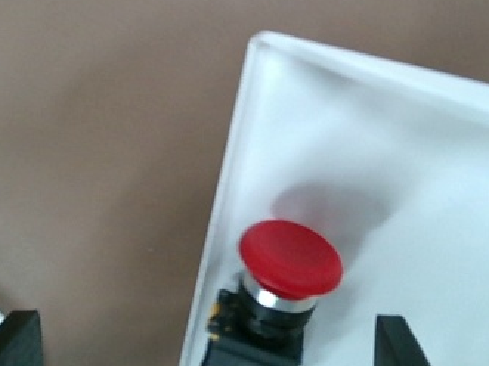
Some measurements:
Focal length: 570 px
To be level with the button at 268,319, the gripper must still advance 5 centimeters.
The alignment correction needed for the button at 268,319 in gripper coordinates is 2 centimeters to the right and 2 centimeters down.
